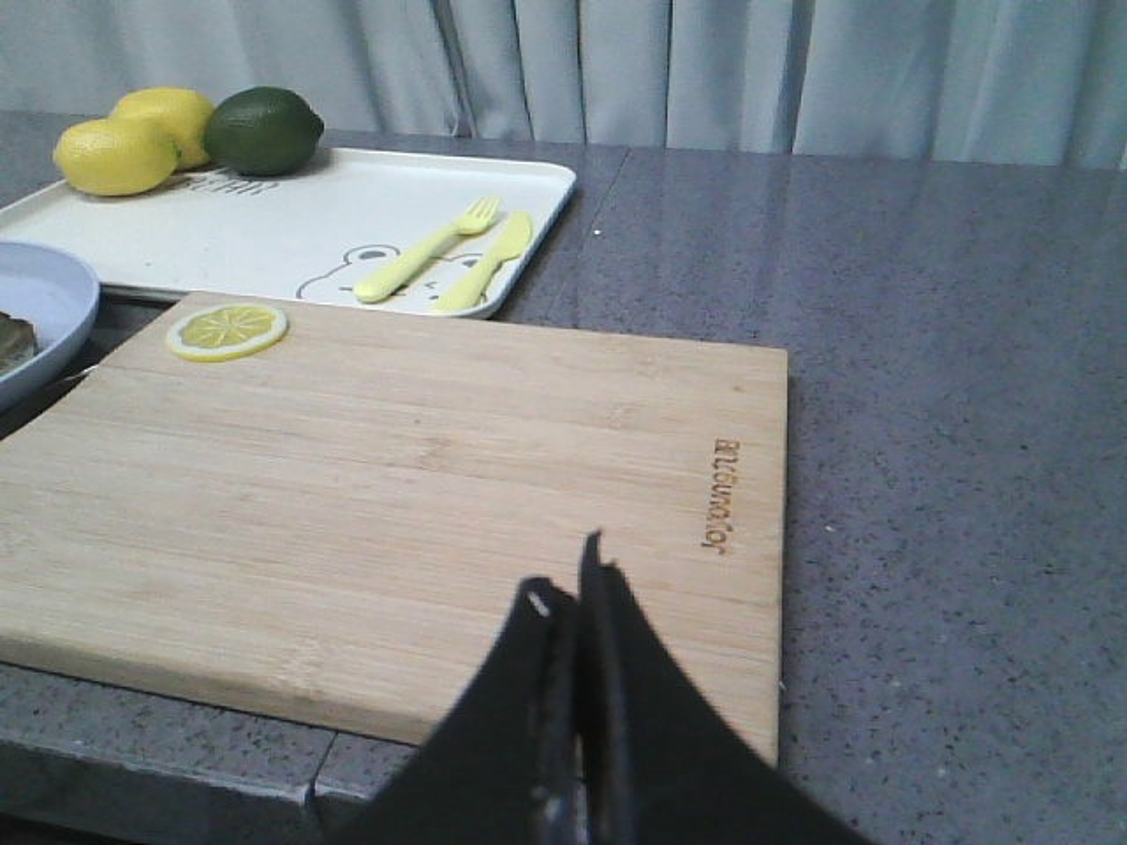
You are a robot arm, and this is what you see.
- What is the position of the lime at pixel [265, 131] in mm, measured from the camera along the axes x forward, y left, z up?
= [657, 220, 204]
